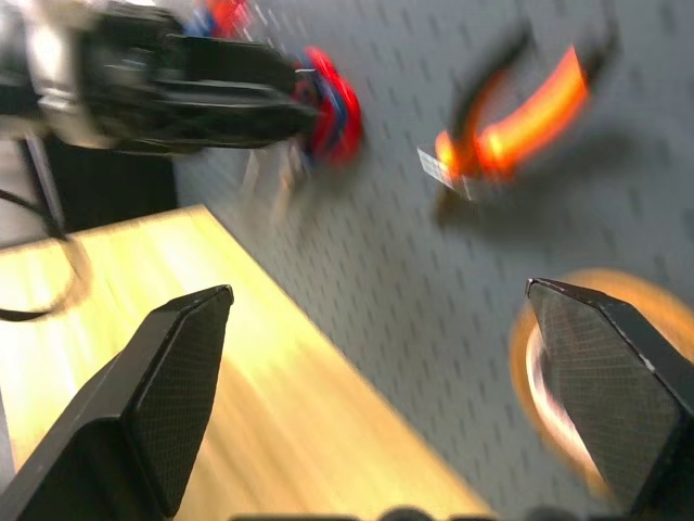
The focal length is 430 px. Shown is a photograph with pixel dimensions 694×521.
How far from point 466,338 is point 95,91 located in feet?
0.86

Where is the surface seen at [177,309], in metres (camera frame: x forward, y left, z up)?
(0.082, 0.032, -0.009)

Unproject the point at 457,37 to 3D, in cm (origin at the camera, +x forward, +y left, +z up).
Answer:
(23.9, -6.5, 12.6)

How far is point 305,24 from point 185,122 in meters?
0.20

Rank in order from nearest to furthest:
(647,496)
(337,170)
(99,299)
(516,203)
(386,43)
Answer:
(647,496) → (516,203) → (386,43) → (337,170) → (99,299)

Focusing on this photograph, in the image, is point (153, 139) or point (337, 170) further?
point (337, 170)

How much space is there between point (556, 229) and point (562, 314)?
153 mm

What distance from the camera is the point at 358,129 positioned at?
321mm

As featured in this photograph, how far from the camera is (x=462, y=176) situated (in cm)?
24.9

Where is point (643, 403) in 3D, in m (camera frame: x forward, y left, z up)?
(0.067, -0.048, -0.022)

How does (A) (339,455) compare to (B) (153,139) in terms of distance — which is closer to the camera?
(B) (153,139)

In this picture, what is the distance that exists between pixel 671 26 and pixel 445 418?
0.29 metres

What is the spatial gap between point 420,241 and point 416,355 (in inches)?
4.05

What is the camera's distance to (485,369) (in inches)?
11.83

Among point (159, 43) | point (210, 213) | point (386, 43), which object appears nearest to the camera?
point (159, 43)

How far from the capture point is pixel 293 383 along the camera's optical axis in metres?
0.42

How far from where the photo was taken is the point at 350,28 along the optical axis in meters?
0.30

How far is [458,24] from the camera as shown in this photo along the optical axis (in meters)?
0.24

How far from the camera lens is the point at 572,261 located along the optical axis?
0.740 feet

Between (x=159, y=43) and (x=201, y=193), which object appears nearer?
(x=159, y=43)

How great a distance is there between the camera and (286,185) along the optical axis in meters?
0.43

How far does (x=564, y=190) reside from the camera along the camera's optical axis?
0.22 meters

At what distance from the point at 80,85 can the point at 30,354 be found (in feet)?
1.17
